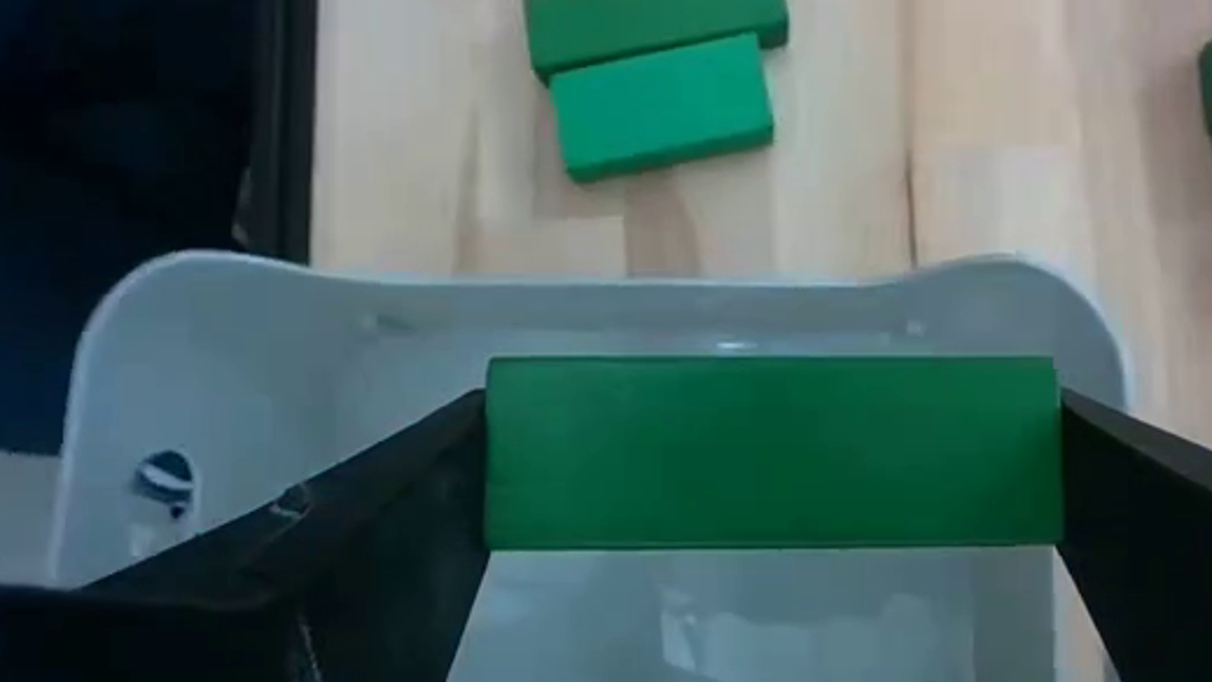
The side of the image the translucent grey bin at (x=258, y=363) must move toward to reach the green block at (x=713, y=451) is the right.
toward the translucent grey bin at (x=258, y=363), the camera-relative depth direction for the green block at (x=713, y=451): farther
